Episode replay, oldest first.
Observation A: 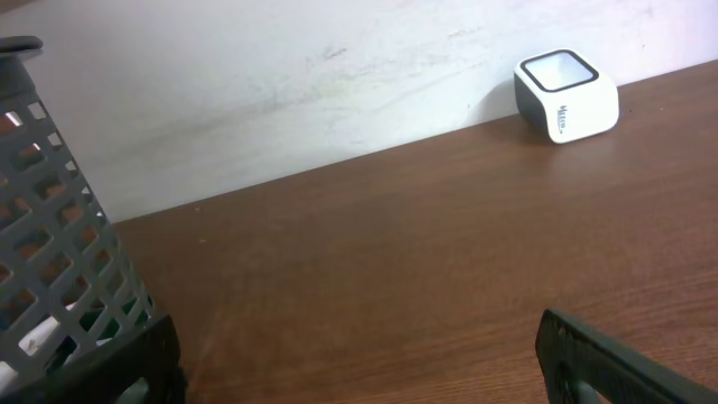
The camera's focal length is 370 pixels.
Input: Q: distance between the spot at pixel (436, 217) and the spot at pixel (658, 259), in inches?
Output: 8.0
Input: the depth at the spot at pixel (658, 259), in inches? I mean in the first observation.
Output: 11.2
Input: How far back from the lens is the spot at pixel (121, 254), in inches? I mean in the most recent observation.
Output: 12.4
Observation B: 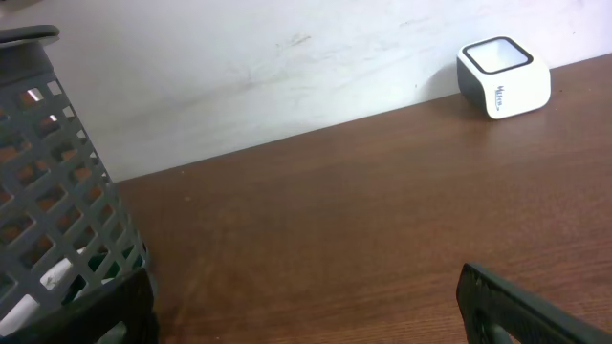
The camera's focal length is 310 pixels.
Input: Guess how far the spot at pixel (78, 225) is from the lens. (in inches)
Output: 10.2
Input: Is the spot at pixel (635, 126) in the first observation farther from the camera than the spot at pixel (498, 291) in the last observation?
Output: Yes
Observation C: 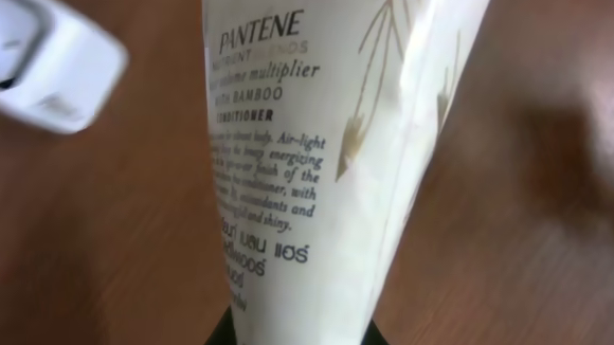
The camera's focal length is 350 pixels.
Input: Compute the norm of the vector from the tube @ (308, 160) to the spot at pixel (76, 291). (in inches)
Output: 13.1
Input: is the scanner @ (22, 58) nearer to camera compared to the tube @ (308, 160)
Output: No
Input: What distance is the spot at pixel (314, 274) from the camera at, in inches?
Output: 2.5
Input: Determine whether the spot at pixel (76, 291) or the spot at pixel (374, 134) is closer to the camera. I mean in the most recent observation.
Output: spot at pixel (374, 134)
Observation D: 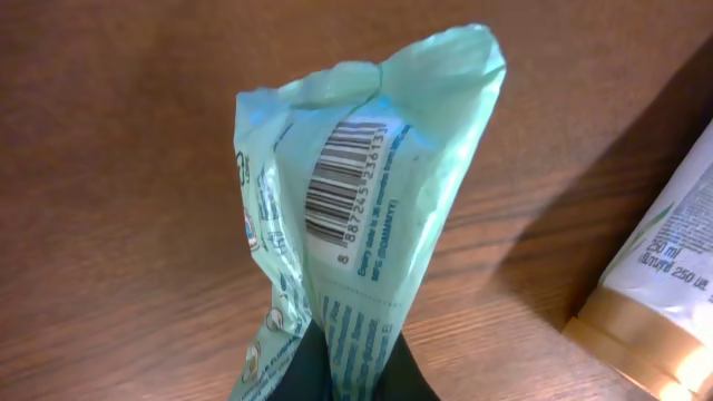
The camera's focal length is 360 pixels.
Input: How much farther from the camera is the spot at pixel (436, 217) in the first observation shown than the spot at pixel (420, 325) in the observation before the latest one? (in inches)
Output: 13.8
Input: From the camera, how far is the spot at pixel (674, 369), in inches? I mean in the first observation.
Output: 8.6
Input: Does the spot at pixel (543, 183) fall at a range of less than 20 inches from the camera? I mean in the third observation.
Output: Yes
